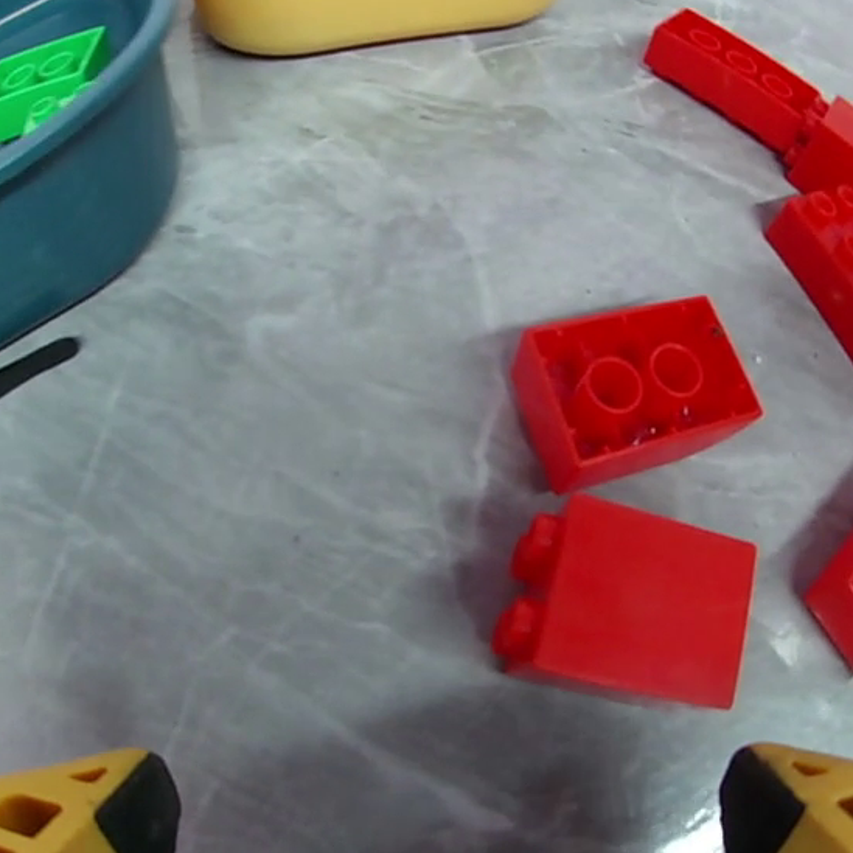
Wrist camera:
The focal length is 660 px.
If the robot shifts sideways to the camera's left, does it go away from or toward the yellow tray at pixel 247,17?
=> Toward
If you kept only the pixel columns with index above width / 2, would the red lego at pixel 636,605 still be visible?
=> Yes
Would the test x < width / 2 evaluate to true for the red lego at pixel 636,605?
=> No
Relative to the yellow tray at pixel 247,17, is steering to the left a move away from or toward it?
=> Toward
